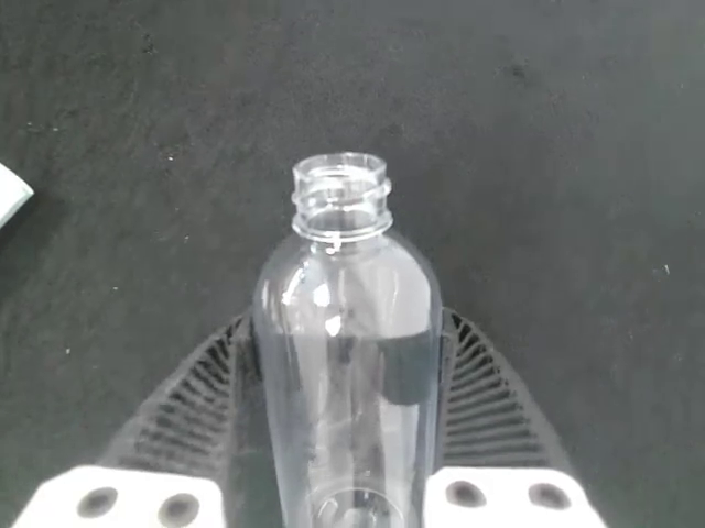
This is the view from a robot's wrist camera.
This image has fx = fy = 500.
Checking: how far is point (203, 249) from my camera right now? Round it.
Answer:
Around 18cm.
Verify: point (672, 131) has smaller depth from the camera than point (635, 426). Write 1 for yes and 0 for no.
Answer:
0
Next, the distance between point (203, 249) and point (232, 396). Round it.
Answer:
Around 9cm.
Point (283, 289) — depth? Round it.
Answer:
Around 12cm.
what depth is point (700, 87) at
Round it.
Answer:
Around 23cm.
